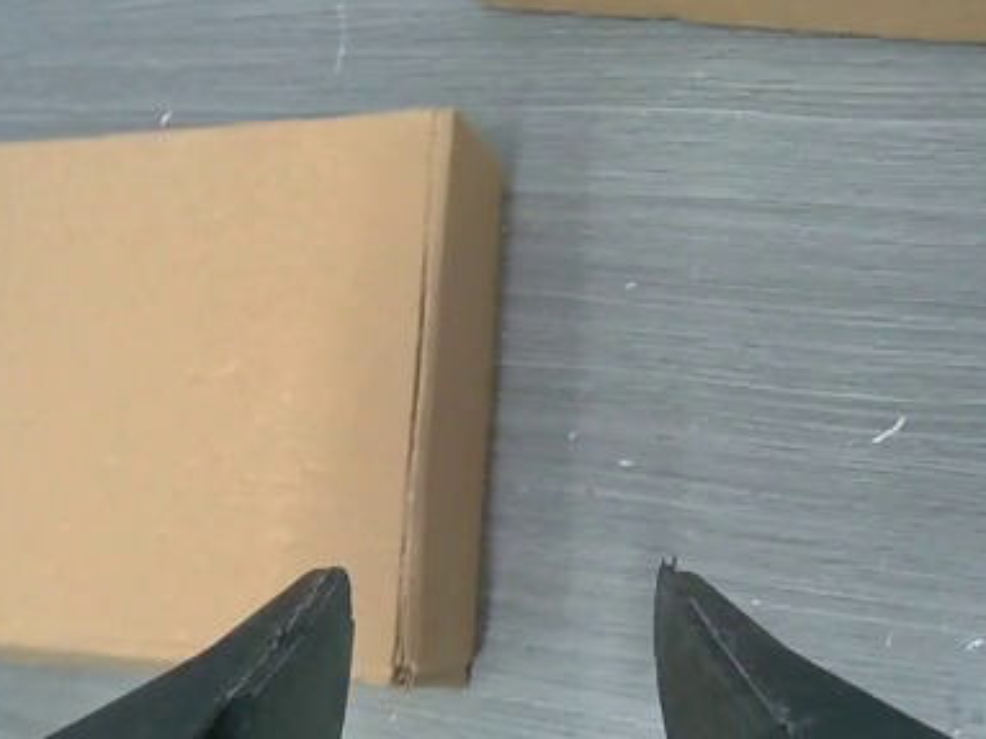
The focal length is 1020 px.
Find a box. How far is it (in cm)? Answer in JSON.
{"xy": [119, 384], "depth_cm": 34.3}
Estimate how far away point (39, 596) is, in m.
0.34
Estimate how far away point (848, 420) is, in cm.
33.8
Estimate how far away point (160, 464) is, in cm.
33.5
